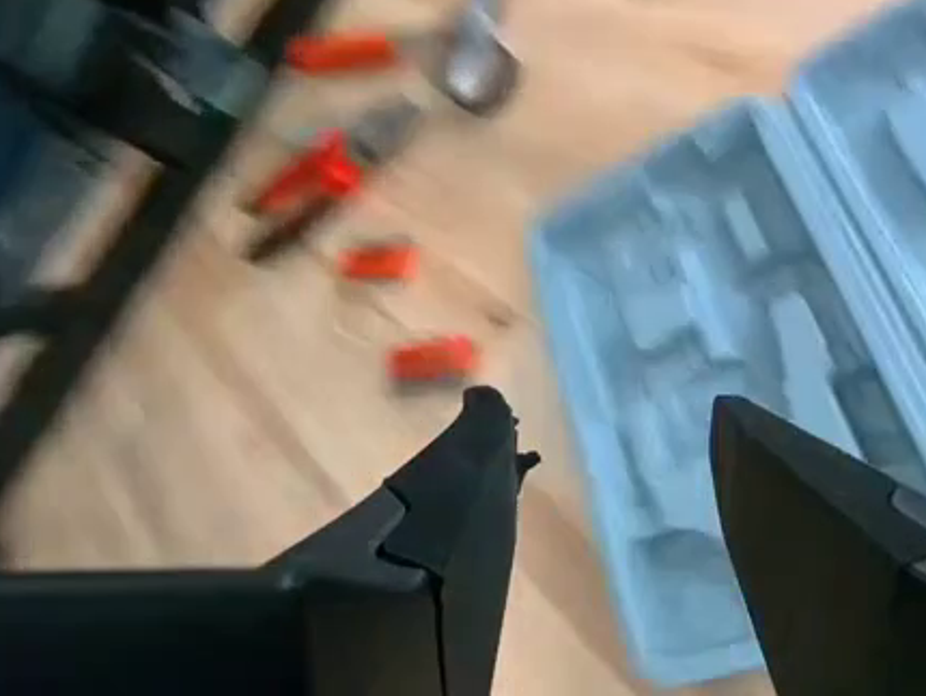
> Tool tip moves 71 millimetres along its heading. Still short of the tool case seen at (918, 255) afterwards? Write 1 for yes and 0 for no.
1
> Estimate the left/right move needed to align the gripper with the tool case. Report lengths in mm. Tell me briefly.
That's 121 millimetres right.
